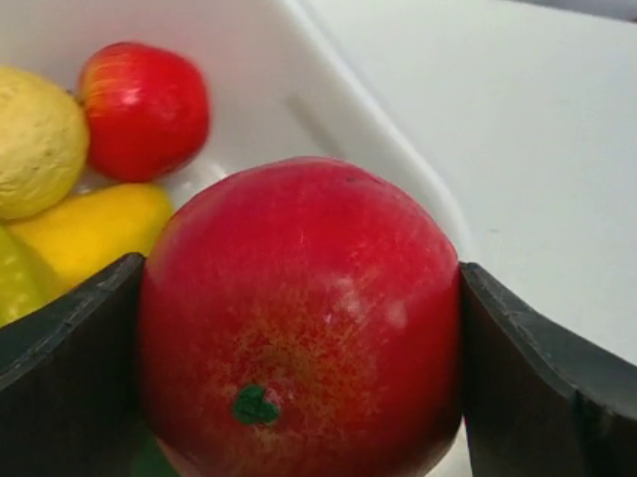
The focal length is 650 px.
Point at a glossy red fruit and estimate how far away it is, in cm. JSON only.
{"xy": [294, 335], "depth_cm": 10.9}
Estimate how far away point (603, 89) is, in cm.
57.2
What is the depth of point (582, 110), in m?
0.556
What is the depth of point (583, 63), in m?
0.572
